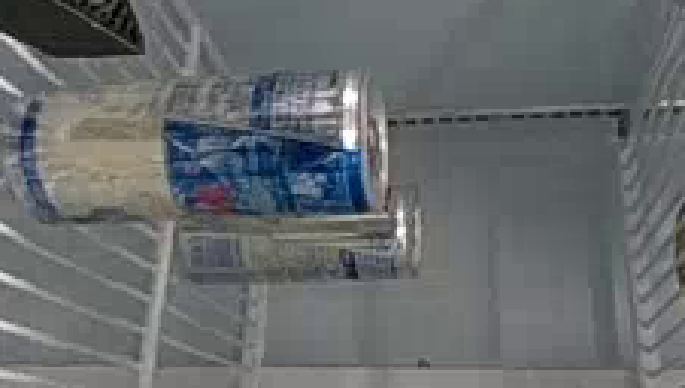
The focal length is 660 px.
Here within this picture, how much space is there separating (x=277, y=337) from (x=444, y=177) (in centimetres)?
18.5

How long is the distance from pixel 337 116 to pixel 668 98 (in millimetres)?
274

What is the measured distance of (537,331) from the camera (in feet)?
1.568

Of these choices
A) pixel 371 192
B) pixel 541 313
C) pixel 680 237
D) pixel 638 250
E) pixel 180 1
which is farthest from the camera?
pixel 541 313

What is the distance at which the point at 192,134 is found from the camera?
0.226 meters

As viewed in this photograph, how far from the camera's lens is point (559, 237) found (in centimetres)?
50.0

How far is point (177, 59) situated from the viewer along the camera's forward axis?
42.0cm

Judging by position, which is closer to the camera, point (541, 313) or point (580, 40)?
point (580, 40)

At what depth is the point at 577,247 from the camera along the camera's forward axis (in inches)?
19.47

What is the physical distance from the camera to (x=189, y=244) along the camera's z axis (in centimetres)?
36.3

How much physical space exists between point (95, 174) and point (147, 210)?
0.83 inches

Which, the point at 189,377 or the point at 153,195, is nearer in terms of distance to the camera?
the point at 153,195

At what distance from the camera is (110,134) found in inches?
9.18

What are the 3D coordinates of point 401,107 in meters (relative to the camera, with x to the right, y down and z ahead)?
(0.045, -0.065, 0.504)

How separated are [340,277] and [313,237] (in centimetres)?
2.7

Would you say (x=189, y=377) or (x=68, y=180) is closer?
(x=68, y=180)

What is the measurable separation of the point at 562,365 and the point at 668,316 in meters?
0.081

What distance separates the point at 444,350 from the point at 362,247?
185 millimetres

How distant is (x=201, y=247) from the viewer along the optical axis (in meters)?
0.361

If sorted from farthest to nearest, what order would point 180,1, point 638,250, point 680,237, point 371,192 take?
point 638,250, point 180,1, point 680,237, point 371,192

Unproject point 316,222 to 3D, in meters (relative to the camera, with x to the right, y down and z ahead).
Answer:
(-0.013, 0.015, 0.346)

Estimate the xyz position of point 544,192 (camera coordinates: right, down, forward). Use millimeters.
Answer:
(159, -1, 513)

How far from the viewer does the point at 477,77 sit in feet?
1.512
